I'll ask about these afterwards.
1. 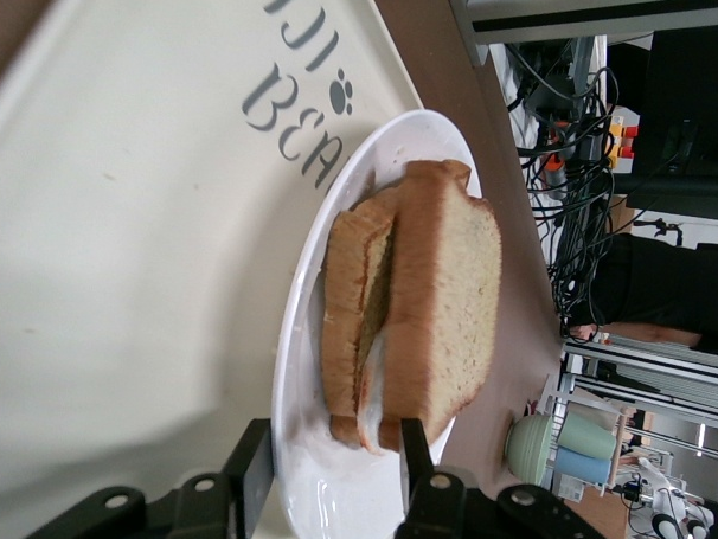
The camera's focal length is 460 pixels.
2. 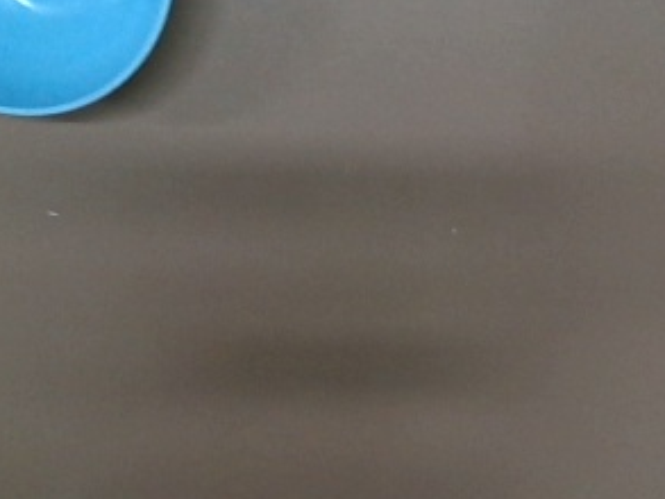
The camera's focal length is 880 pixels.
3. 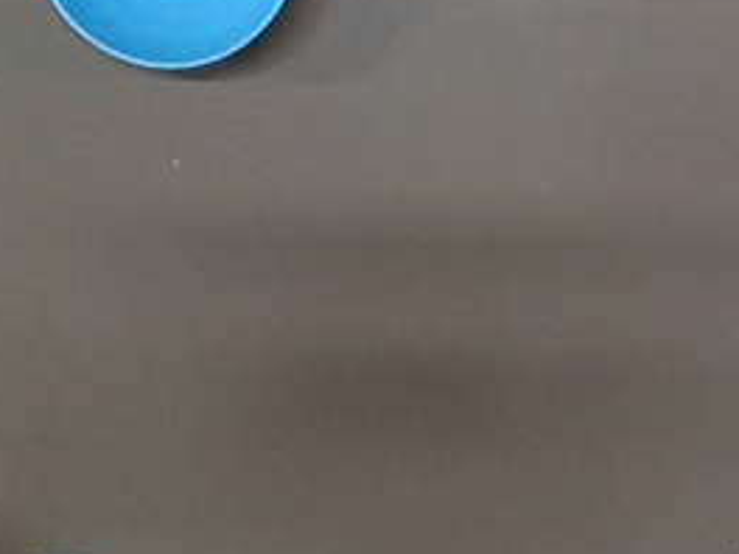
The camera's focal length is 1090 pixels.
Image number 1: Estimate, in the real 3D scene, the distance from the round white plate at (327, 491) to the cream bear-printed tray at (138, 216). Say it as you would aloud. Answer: Fifteen centimetres
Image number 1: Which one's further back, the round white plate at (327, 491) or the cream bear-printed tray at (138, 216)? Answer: The round white plate
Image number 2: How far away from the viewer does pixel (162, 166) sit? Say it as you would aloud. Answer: Forty-five centimetres
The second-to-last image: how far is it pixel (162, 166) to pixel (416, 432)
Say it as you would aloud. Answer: Twenty centimetres
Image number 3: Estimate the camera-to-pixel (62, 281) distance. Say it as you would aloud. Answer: Sixty-four centimetres
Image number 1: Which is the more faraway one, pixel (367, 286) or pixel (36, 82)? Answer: Pixel (367, 286)
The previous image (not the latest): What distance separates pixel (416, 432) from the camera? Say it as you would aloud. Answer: Forty-nine centimetres
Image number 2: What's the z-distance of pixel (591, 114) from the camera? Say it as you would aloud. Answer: Forty-four centimetres
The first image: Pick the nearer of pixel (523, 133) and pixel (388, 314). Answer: Pixel (388, 314)
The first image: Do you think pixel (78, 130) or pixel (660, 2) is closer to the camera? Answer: Pixel (78, 130)
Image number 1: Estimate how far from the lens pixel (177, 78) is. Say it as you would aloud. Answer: Fourteen centimetres
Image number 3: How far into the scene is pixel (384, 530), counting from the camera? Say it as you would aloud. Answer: Sixty-six centimetres
